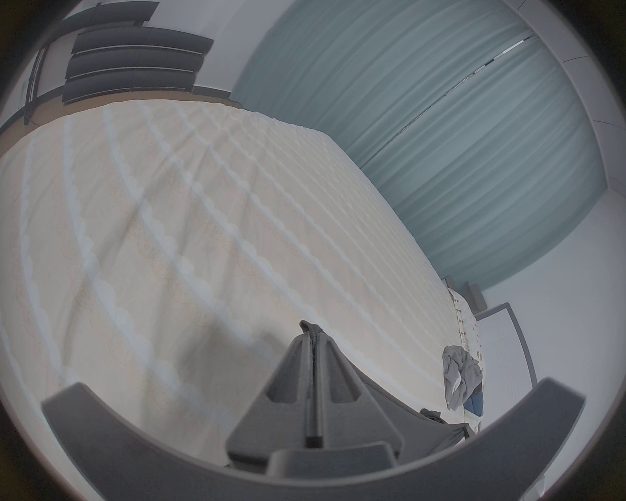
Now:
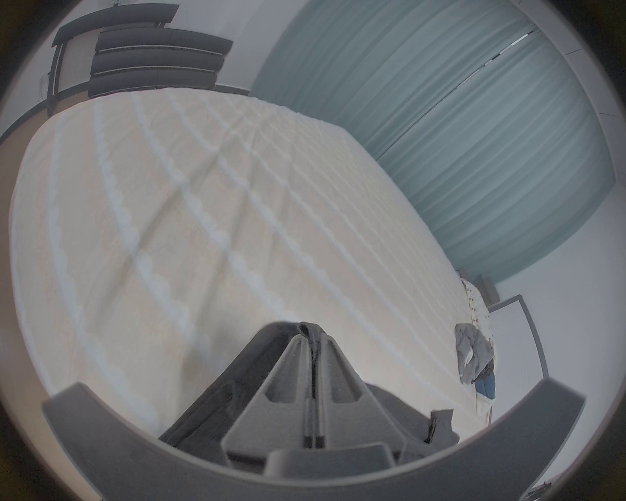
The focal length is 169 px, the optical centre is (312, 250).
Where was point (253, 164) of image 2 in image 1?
[192, 206]
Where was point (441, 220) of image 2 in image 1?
[428, 227]
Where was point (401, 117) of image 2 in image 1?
[388, 121]
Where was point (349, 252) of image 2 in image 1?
[322, 313]
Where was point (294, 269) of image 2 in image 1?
[244, 366]
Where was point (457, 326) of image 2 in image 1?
[445, 350]
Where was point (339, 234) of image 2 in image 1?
[310, 291]
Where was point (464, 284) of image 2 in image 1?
[451, 294]
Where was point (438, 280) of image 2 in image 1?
[426, 303]
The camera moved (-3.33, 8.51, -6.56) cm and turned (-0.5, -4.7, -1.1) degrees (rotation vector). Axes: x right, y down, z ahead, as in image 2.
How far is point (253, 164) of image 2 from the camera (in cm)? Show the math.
In image 1: (192, 206)
Lens distortion: too large to triangulate
Depth by eye ≈ 25.5 cm
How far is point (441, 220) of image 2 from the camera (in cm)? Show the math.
In image 1: (428, 227)
Lens distortion: too large to triangulate
Depth by eye ≈ 126.3 cm
